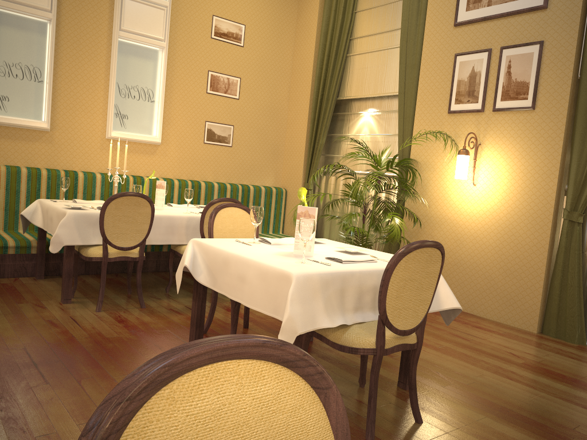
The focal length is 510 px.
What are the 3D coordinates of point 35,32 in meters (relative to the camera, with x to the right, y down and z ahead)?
(-2.74, -1.99, 5.40)

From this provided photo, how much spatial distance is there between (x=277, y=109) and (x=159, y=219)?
3.47 m

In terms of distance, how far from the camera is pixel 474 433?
2533mm

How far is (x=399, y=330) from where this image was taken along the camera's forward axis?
240 cm

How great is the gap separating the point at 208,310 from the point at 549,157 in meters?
3.29

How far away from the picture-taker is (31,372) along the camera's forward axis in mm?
2746

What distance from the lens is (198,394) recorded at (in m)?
0.65

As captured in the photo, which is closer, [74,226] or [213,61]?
[74,226]

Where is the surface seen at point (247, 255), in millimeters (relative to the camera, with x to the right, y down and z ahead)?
(-240, 186, 2643)

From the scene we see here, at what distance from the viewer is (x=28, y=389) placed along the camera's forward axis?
2.55 m

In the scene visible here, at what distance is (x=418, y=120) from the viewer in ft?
18.6

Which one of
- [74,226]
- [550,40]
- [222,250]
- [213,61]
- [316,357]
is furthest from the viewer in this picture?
[213,61]

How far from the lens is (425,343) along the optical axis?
3956 mm

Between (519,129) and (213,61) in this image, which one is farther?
(213,61)

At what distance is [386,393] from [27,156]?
14.9ft

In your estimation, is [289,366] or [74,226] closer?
[289,366]

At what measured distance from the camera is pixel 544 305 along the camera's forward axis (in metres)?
4.61

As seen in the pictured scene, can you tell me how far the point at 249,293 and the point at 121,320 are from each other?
5.48 ft

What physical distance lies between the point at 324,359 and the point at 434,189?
2768mm

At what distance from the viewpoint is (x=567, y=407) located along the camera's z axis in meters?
2.97

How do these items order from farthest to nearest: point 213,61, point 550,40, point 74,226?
point 213,61 → point 550,40 → point 74,226

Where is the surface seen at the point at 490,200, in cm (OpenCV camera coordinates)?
(193, -19, 496)

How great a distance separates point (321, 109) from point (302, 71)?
0.71m
